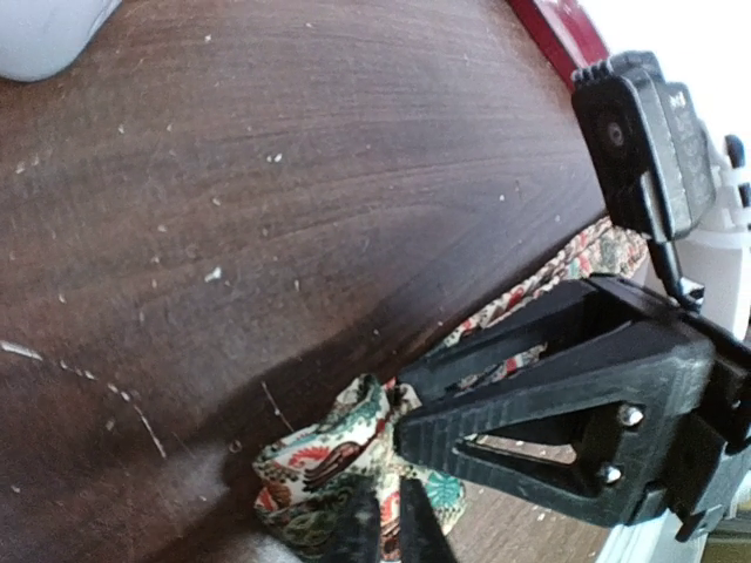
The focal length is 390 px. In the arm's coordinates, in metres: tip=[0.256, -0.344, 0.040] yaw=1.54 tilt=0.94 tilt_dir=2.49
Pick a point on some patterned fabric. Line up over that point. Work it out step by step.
Patterned fabric: pixel (309, 472)
Spot straight below the gripper: (328, 475)
Error right in the picture: about -0.018 m
Error up in the picture: about 0.006 m
Picture right, in the arm's axes = (cos(yaw), sin(yaw)) = (cos(1.54), sin(1.54)) = (0.031, 1.000)
Picture up, in the arm's axes = (-sin(yaw), cos(yaw)) = (-1.000, 0.031)
Move = error right * picture right + error up * picture up = -0.018 * (0.031, 1.000) + 0.006 * (-1.000, 0.031) = (-0.007, -0.018) m
Goal = tip + move = (0.256, -0.344) + (-0.007, -0.018) = (0.249, -0.362) m
Length of the move = sqrt((-0.007)^2 + (-0.018)^2) = 0.019 m
Already lined up (within 0.02 m)? 0.019 < 0.02, so yes
